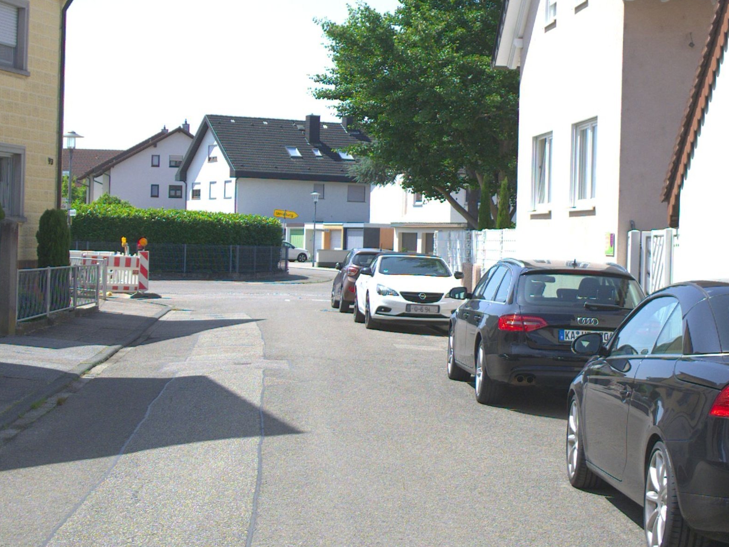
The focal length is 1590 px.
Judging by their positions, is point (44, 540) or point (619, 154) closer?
point (44, 540)

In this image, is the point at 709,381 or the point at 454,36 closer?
the point at 709,381

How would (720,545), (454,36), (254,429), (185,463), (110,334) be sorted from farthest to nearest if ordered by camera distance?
(454,36), (110,334), (254,429), (185,463), (720,545)

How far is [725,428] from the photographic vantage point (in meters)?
7.05

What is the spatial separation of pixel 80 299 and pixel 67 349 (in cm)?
977

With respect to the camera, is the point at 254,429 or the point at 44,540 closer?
the point at 44,540

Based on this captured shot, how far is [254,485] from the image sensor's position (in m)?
9.96

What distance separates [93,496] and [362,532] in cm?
198

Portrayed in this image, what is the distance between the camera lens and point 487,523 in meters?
8.91

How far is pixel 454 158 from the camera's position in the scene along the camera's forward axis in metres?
40.3

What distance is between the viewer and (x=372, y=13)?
122 ft

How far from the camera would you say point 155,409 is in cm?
1503

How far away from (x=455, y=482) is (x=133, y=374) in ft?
30.3

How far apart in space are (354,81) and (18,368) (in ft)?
82.6

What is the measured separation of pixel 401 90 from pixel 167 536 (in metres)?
30.6

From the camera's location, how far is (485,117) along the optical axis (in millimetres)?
38043

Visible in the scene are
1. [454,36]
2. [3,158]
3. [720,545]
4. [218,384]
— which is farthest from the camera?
[454,36]

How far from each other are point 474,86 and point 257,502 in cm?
2907

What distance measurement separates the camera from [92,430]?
44.0 ft

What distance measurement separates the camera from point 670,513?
311 inches

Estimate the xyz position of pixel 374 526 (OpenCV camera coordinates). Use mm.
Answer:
(53, 1361, 8607)

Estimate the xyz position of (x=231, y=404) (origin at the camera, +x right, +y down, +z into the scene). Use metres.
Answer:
(-1.24, 1.22, 14.90)

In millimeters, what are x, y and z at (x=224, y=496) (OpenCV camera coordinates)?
(-824, 1303, 9373)
